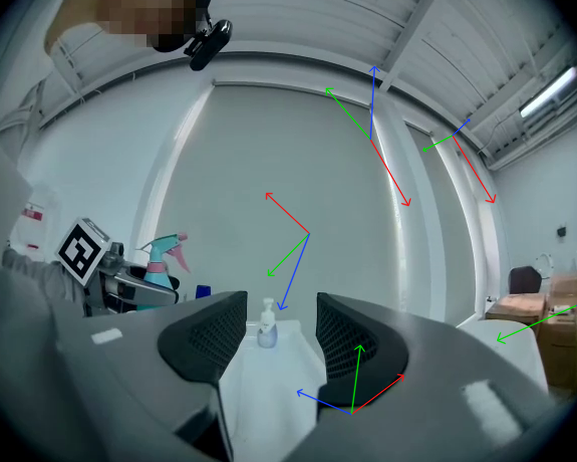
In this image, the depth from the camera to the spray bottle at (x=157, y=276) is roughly 19.6 cm.
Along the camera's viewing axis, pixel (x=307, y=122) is 101.9 cm out.
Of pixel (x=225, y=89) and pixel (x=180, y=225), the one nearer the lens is pixel (x=180, y=225).
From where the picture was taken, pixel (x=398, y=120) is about 102.2 cm away.
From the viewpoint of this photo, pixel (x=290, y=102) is 105.5 cm away.
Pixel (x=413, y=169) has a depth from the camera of 87.3 cm.
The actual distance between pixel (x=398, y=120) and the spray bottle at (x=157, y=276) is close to 184.3 cm.
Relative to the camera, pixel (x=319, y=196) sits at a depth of 86.9 cm.
